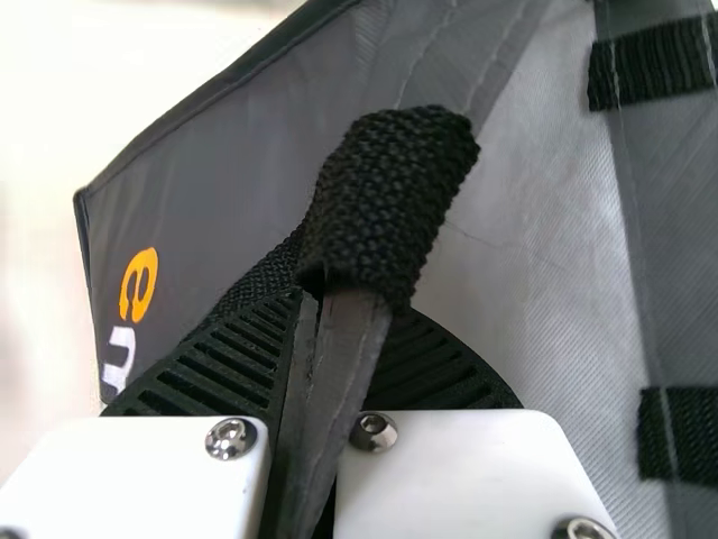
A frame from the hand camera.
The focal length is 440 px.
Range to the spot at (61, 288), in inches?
about 15.2 inches

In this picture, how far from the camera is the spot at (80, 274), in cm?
about 39.6 centimetres

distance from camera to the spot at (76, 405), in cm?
about 37.0 centimetres

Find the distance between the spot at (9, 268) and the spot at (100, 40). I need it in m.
about 0.256 metres

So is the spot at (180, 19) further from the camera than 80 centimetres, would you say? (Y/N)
N

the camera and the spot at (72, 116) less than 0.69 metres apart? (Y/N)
Y

